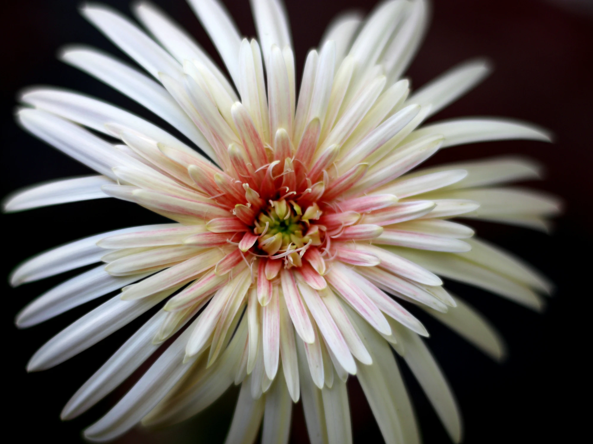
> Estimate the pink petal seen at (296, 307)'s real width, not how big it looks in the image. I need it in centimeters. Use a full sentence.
The estimated width of the pink petal seen at (296, 307) is 0.3 centimetres.
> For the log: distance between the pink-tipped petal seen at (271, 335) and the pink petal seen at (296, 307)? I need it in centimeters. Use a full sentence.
The distance from the pink-tipped petal seen at (271, 335) to the pink petal seen at (296, 307) is 0.7 centimetres.
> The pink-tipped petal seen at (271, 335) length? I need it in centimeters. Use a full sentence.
In the real world, the longest dimension of the pink-tipped petal seen at (271, 335) is about 1.7 centimetres.
